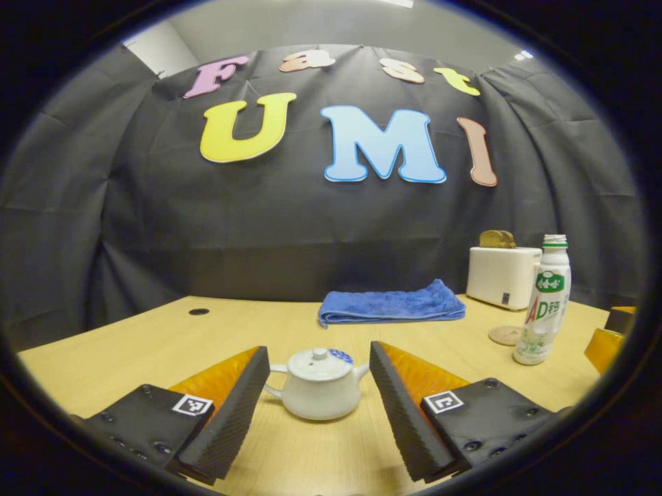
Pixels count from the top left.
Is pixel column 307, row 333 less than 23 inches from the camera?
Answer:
Yes
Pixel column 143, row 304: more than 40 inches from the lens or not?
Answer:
No
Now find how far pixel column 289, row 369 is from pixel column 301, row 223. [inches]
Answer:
~19.2 inches
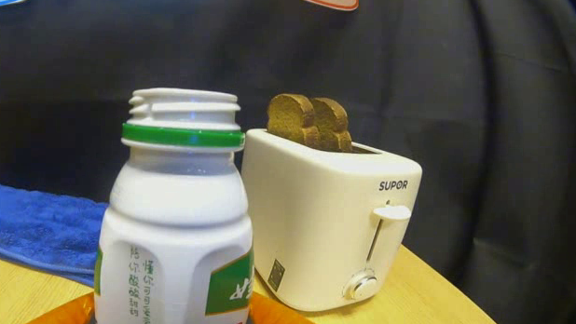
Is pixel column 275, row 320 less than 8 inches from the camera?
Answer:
Yes
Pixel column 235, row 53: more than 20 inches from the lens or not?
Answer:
No
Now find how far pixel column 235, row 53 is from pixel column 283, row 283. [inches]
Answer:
~12.5 inches
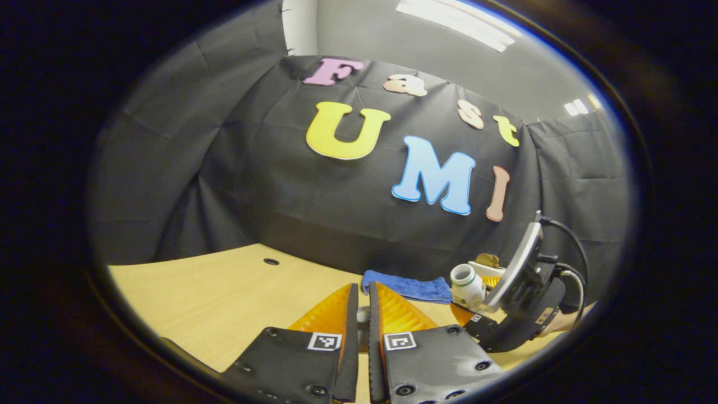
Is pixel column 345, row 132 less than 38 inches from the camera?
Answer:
Yes
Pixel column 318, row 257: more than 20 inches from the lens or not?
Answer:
Yes
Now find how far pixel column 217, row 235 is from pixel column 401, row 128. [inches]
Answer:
~40.5 inches
